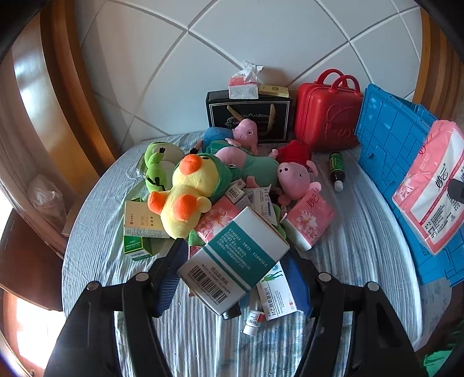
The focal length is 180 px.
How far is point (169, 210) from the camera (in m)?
0.294
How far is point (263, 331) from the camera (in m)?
0.267
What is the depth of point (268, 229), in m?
0.099
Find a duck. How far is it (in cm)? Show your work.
Location: (202, 178)
Edge pixels: (162, 222), (217, 158)
Size in pixels = sqrt((217 - 162)**2 + (222 - 158)**2) = 84 px
Actual size ~ 16.1 cm
Depth = focal length * actual size / size in pixels = 180 * 16.1 / 84 = 34.5 cm
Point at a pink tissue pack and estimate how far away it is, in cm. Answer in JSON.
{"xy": [308, 219], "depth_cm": 35.2}
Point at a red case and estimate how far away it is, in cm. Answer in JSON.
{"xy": [327, 110], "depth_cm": 42.9}
